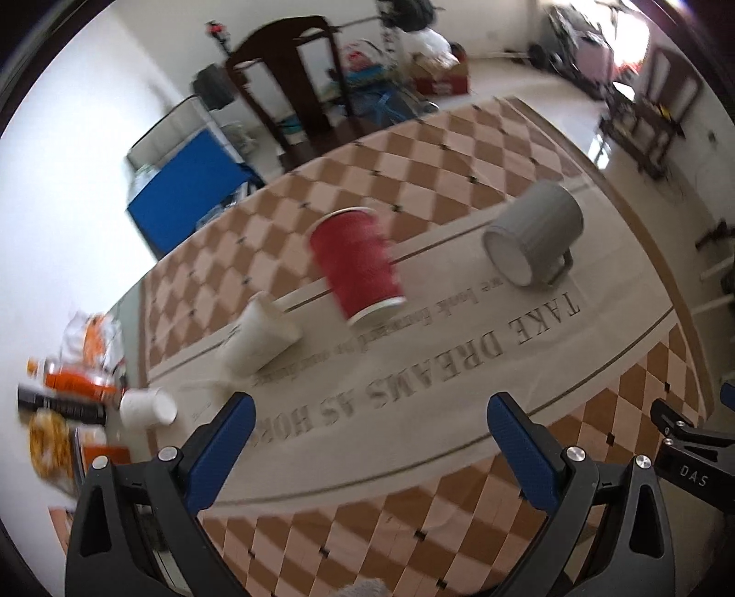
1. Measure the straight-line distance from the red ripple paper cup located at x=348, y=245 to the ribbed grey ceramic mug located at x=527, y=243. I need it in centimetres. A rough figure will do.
18 cm
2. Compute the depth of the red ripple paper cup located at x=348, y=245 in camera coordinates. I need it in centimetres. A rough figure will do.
29 cm
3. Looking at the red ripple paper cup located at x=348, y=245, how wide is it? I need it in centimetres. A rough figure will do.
7 cm
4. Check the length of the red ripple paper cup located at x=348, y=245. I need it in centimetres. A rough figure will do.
14 cm
